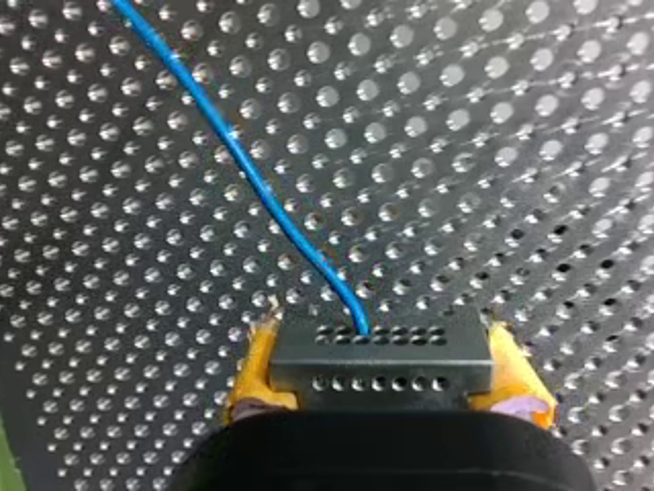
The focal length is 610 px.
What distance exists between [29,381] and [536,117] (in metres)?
0.342

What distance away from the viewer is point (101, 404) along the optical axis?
1.299 ft

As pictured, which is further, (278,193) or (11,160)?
(11,160)

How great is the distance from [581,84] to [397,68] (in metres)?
0.082

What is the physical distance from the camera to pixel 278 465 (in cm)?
7.8

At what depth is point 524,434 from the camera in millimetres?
81

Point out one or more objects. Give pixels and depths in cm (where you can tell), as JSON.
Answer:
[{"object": "black connector", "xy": [381, 350], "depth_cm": 11.4}, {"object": "blue cable", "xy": [242, 154]}]

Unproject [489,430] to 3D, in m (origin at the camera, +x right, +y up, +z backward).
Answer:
(0.022, -0.025, -0.081)

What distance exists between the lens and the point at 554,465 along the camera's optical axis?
0.257 ft

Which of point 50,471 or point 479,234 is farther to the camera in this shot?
point 50,471

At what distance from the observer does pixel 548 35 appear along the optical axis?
0.265m

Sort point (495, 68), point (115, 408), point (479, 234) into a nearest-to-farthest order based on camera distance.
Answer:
point (495, 68)
point (479, 234)
point (115, 408)

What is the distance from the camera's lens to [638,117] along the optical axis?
10.42 inches

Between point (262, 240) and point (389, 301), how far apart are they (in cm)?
7.5

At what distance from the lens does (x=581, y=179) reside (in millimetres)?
279

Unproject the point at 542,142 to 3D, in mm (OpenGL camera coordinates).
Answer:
(99, 47, -278)

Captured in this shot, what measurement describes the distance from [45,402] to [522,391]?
0.372 meters

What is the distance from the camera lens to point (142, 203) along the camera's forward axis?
34.1 centimetres
